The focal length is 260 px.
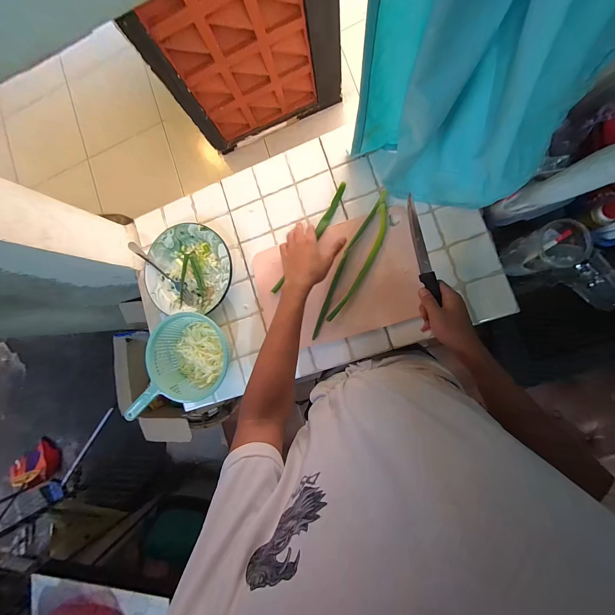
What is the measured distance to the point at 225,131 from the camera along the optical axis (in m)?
1.473

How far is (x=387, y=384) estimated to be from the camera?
1.229ft

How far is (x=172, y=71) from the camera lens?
1.088 m

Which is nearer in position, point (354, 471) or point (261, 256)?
point (354, 471)

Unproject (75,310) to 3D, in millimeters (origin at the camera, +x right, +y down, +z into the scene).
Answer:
(-814, 11, 905)

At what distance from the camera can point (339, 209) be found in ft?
1.863

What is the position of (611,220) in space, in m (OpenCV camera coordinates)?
(0.592, -0.169, 0.503)

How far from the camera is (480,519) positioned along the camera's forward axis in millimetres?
176

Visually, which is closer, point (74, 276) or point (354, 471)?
point (354, 471)

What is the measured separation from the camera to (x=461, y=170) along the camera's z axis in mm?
436

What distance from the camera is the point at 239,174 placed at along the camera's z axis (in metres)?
0.610

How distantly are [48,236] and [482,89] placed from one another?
0.742m

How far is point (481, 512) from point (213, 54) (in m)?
1.597

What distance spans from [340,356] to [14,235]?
0.617 metres

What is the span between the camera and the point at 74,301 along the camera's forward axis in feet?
2.802

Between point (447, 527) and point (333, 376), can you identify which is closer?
point (447, 527)

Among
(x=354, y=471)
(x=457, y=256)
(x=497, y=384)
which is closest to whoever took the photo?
(x=354, y=471)

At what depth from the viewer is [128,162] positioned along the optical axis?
1.708 meters

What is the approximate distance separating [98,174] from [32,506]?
6.694ft

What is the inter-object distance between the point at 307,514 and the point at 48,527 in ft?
7.192

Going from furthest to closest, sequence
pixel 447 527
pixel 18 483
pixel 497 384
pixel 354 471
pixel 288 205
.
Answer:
pixel 18 483, pixel 288 205, pixel 497 384, pixel 354 471, pixel 447 527

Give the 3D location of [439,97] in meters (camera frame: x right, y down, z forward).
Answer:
(0.165, -0.263, 0.323)

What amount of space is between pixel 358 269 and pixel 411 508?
420 mm
